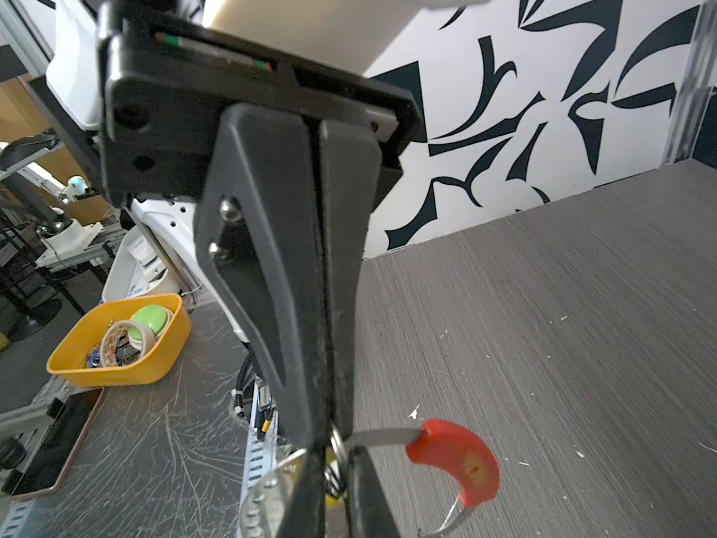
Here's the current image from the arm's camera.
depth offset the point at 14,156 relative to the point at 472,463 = 0.456 metres.
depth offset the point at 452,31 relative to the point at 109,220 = -0.557 metres.
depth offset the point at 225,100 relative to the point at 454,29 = -0.486 metres.
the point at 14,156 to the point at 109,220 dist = 0.582 metres.
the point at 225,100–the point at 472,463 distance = 0.139 metres.
